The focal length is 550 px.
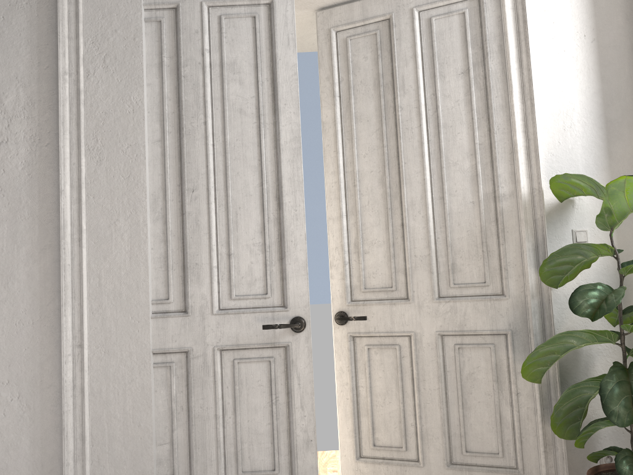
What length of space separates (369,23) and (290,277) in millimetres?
1553

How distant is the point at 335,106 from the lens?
10.4 feet

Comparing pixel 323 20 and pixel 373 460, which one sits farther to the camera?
pixel 323 20

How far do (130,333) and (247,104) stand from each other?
1.29 meters

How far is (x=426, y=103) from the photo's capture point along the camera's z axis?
2.99 m

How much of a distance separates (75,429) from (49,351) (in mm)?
397

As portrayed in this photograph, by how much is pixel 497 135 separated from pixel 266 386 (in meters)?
1.73

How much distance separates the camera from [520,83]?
2.80 metres

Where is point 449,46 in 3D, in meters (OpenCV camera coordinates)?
(0.72, -1.06, 2.96)

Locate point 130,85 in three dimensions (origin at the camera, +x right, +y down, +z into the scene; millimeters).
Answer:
(-950, -801, 2795)

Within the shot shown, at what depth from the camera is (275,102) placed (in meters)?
2.83

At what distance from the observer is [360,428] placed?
9.93ft

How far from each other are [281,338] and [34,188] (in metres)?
1.44

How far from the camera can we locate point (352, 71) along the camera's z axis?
10.4 ft

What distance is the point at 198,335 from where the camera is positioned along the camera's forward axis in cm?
270

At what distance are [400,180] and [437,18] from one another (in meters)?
0.91

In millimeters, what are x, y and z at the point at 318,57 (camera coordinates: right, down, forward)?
(13, -1091, 3245)

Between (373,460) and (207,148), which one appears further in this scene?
(373,460)

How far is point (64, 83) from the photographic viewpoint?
9.07 feet

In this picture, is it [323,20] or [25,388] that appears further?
[323,20]

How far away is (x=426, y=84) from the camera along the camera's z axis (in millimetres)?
3001

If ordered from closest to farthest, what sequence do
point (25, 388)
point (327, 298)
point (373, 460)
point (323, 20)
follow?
point (25, 388) → point (373, 460) → point (323, 20) → point (327, 298)

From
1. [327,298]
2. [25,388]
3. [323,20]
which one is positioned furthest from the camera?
[327,298]
